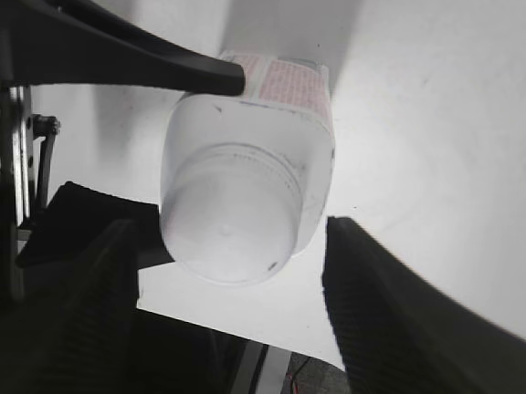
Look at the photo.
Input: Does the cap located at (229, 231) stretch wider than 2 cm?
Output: Yep
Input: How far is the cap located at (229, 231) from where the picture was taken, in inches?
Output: 4.7 in
